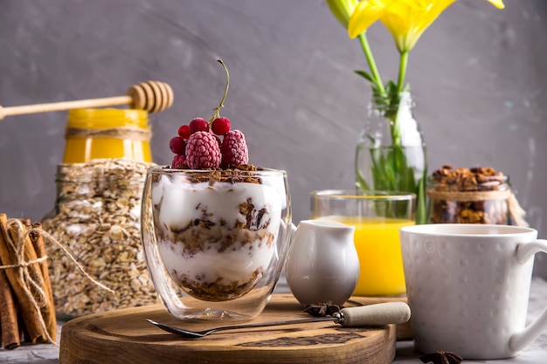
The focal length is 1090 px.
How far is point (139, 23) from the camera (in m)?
1.01
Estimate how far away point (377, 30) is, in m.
1.04
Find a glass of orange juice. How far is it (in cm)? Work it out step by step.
Location: (371, 233)
Edges: (350, 189), (400, 295)
Apparent size = sqrt((400 - 350)^2 + (295 - 189)^2) = 117 px
Physical size: about 8.9 cm
Depth = focal length * physical size / apparent size = 1090 * 8.9 / 117 = 82.9 cm
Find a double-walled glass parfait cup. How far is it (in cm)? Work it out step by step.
Location: (216, 239)
Edges: (214, 318), (216, 171)
Apparent size = sqrt((216 - 214)^2 + (318 - 171)^2) = 147 px
Physical size: about 9.0 cm
Depth = focal length * physical size / apparent size = 1090 * 9.0 / 147 = 66.7 cm
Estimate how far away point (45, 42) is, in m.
1.00
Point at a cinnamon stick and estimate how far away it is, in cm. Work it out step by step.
Location: (46, 281)
Edges: (35, 223), (54, 340)
Apparent size = sqrt((54 - 35)^2 + (340 - 223)^2) = 119 px
Physical size: about 8.0 cm
Depth = focal length * physical size / apparent size = 1090 * 8.0 / 119 = 73.3 cm
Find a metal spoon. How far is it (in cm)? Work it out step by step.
Location: (337, 318)
Edges: (151, 323), (408, 312)
Apparent size = sqrt((408 - 151)^2 + (323 - 312)^2) = 257 px
Physical size: about 15.7 cm
Depth = focal length * physical size / apparent size = 1090 * 15.7 / 257 = 66.6 cm
